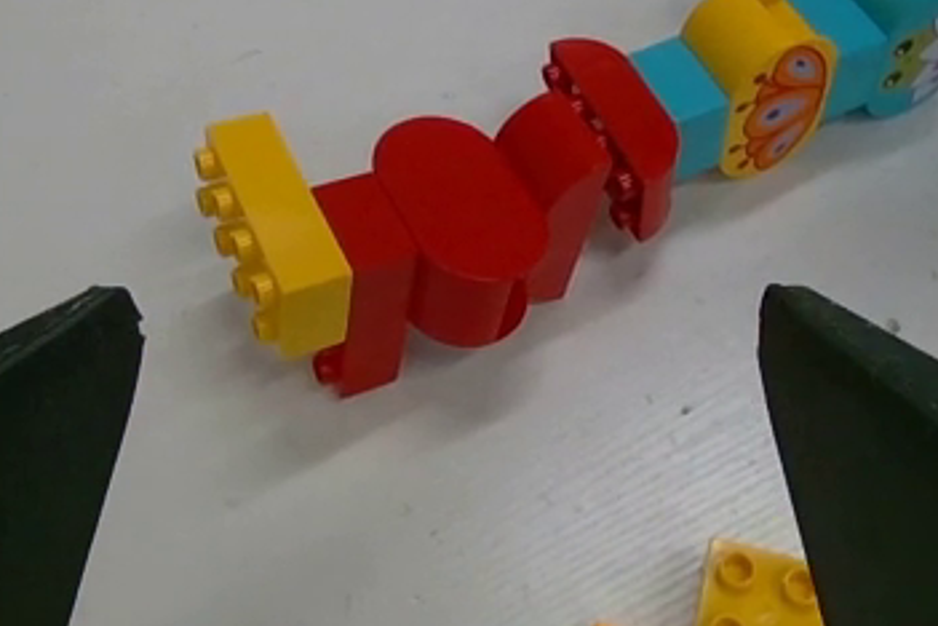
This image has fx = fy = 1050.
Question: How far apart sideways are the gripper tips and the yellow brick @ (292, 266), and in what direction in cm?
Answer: 4.2 cm to the left

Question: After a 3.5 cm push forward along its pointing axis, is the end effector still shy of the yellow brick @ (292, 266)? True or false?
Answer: True

